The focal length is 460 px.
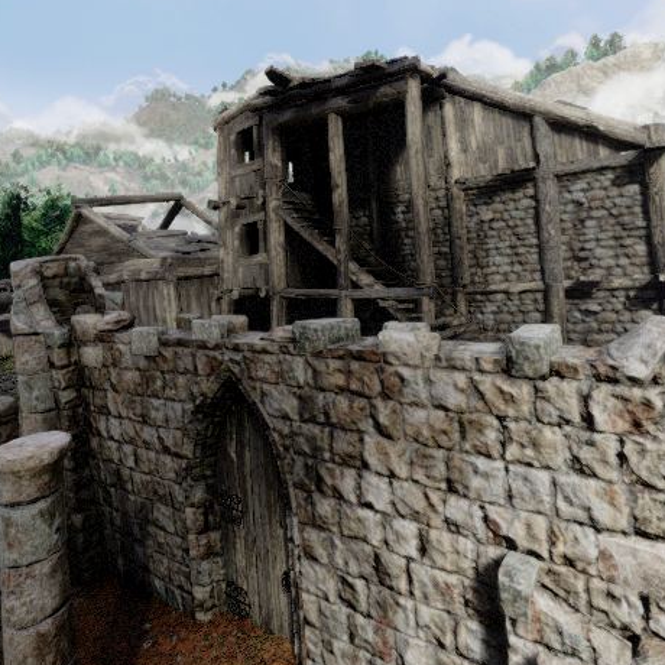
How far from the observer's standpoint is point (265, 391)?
6.04 meters

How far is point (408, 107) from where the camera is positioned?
417 inches

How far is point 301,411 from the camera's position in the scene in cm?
573

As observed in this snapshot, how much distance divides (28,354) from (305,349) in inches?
220

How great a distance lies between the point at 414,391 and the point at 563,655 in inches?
96.5

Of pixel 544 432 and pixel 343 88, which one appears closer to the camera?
pixel 544 432

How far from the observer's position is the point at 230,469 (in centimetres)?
701

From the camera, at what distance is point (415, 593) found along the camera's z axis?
16.8 feet

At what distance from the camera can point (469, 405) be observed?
450 centimetres

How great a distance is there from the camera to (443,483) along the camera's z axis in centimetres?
477

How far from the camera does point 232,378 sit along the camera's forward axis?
21.0 ft

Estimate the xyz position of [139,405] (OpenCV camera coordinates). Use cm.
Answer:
(-299, 109, 760)

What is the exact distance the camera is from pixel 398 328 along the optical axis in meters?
5.46

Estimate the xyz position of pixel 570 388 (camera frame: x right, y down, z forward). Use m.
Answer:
(2.05, 0.46, 3.92)

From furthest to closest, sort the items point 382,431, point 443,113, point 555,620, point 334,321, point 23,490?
point 443,113
point 334,321
point 382,431
point 23,490
point 555,620

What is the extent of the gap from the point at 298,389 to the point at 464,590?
270cm

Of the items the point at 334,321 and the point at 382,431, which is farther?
the point at 334,321

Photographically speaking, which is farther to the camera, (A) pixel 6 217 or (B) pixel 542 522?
(A) pixel 6 217

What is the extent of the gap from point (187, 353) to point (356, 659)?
4319mm

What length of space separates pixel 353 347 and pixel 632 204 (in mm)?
8964

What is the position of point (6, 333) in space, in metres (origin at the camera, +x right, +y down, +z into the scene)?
(-22.62, -0.18, 33.94)

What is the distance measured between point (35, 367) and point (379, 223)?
933cm

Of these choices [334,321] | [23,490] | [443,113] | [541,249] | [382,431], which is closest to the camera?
[23,490]
